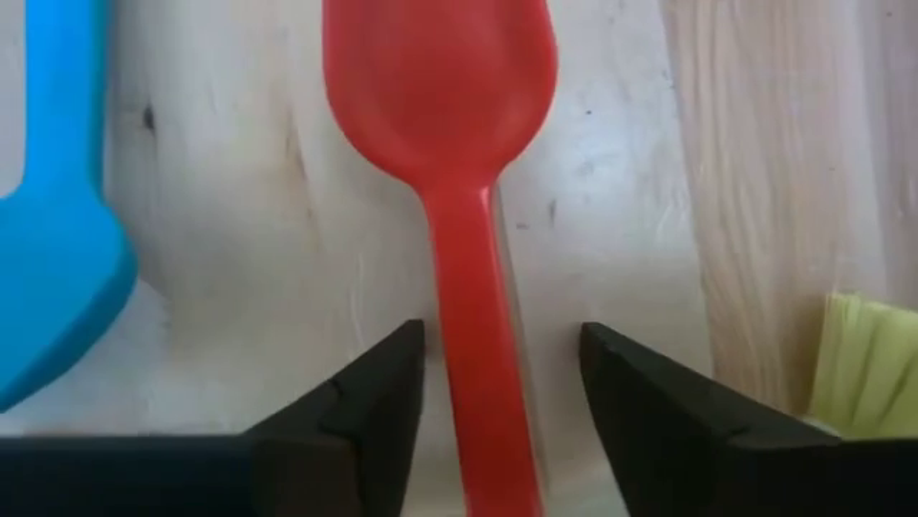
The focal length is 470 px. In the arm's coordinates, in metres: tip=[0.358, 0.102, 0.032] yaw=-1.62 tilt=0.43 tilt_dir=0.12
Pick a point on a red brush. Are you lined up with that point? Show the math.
Red brush: at (474, 289)
Going straight down, the gripper lands at: (506, 339)
Error right in the image ≈ -0.008 m
Error up in the image ≈ 0.012 m
Image right, in the arm's axes = (cos(yaw), sin(yaw)) = (cos(-1.62), sin(-1.62)) = (-0.049, -0.999)
Image up, in the arm's axes = (-sin(yaw), cos(yaw)) = (0.999, -0.049)
Move = error right × image right + error up × image up = -0.008 × (-0.049, -0.999) + 0.012 × (0.999, -0.049) = (0.012, 0.007) m
New position = tip + move = (0.358, 0.102) + (0.012, 0.007) = (0.370, 0.109) m
Distance to move = √(0.012² + 0.007²) = 0.014 m
Lined up (within 0.02 m)? 0.014 < 0.02, so yes
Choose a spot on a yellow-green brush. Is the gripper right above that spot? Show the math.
Yellow-green brush: at (868, 361)
Going straight down, the gripper lands at: (506, 339)
Error right in the image ≈ 0.077 m
Error up in the image ≈ -0.004 m
Image right, in the arm's axes = (cos(yaw), sin(yaw)) = (cos(-1.62), sin(-1.62)) = (-0.049, -0.999)
Image up, in the arm's axes = (-sin(yaw), cos(yaw)) = (0.999, -0.049)
Move = error right × image right + error up × image up = 0.077 × (-0.049, -0.999) + (-0.004) × (0.999, -0.049) = (-0.008, -0.077) m
New position = tip + move = (0.358, 0.102) + (-0.008, -0.077) = (0.350, 0.025) m
Distance to move = √((-0.008)² + (-0.077)²) = 0.077 m
Lined up (within 0.02 m)? 0.077 ≥ 0.02, so no
